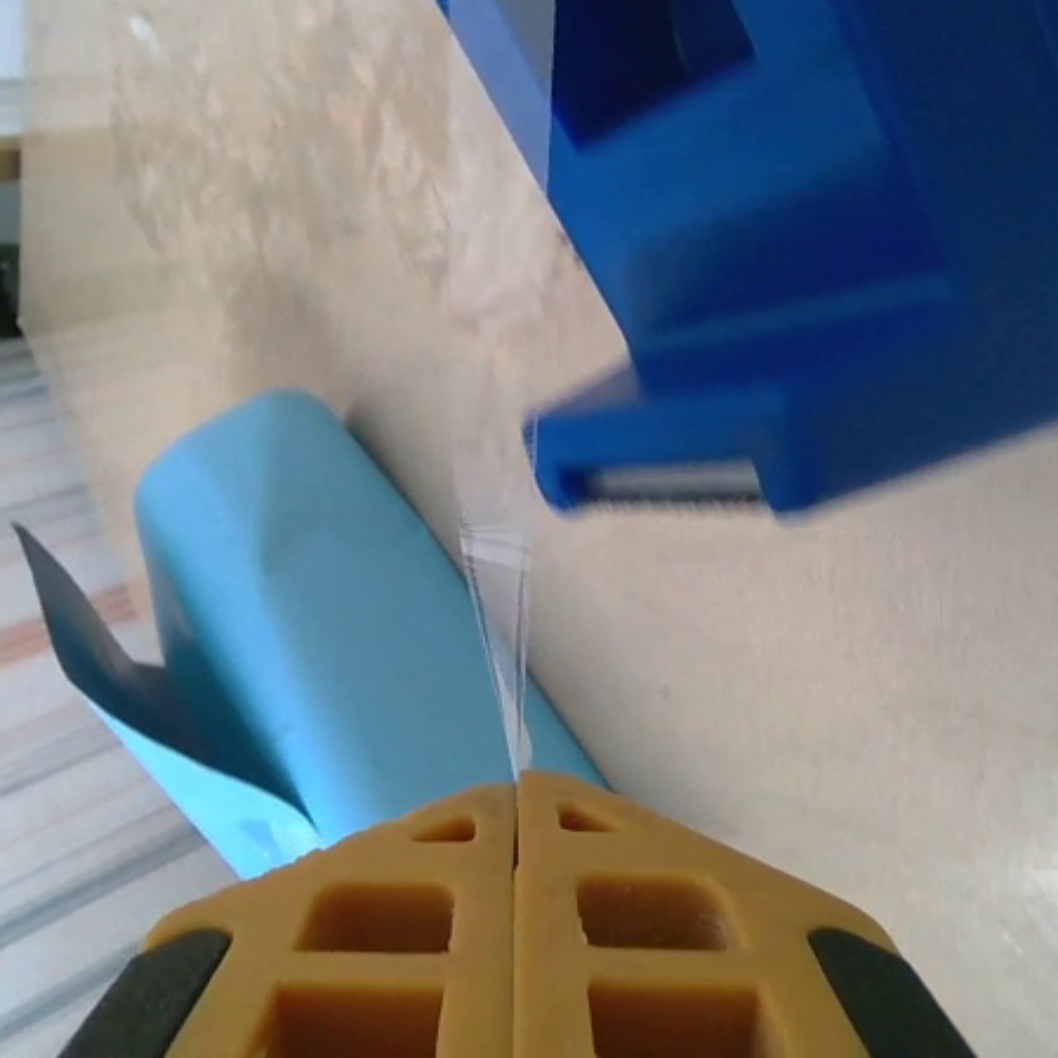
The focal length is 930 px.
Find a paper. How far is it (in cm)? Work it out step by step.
Location: (323, 609)
Opposite edges: (117, 734), (445, 553)
Apparent span = sqrt((445 - 117)^2 + (734 - 553)^2) = 375 px
Physical span ≈ 10.6 cm
Depth = focal length * physical span / apparent span = 930 * 10.6 / 375 = 26.3 cm
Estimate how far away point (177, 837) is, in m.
0.844
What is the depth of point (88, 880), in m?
0.803
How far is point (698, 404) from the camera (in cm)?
9.3
